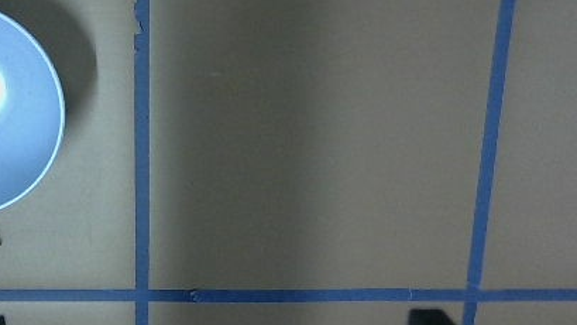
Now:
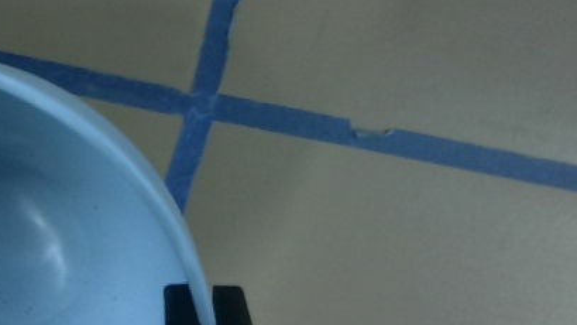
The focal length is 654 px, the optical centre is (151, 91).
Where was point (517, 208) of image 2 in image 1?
out of view
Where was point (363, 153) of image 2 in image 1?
out of view
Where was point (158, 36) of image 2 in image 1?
out of view
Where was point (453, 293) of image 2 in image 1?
out of view
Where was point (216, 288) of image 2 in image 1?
on the gripper
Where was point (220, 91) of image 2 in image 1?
out of view
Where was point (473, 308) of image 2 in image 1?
out of view
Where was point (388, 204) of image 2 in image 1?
out of view
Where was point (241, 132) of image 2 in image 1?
out of view
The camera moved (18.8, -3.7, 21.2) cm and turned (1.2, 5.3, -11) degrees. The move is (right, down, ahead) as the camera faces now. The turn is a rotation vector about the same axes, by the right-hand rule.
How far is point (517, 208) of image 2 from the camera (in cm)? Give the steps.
Same point in image 1: out of view, so can't triangulate
Estimated depth ≈ 24.5 cm
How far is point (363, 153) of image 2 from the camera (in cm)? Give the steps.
Same point in image 1: out of view, so can't triangulate
Estimated depth ≈ 23.8 cm
